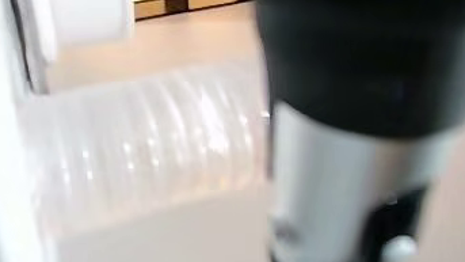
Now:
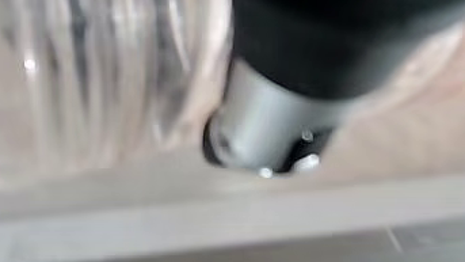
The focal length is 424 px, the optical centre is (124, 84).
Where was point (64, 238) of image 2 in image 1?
out of view
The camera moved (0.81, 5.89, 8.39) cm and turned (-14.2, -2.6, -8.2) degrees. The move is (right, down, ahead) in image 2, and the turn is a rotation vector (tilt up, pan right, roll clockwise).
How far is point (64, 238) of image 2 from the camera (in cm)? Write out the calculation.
Same point in image 1: out of view, so can't triangulate
Depth by eye: about 12.0 cm
